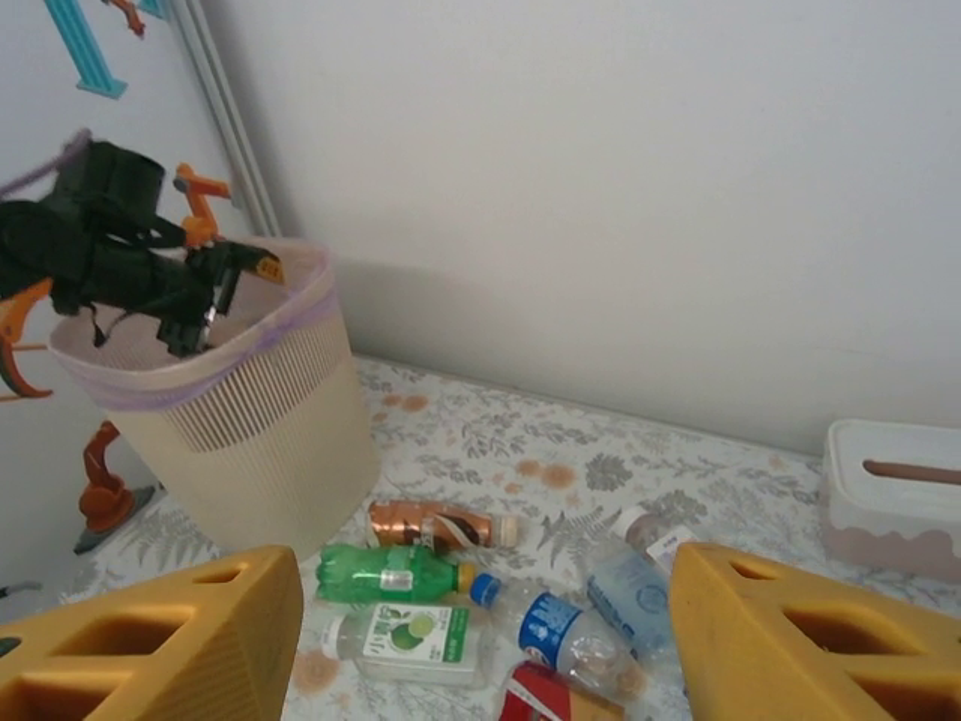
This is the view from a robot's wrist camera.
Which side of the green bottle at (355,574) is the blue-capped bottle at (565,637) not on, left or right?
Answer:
left
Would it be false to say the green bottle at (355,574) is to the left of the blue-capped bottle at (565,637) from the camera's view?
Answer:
no
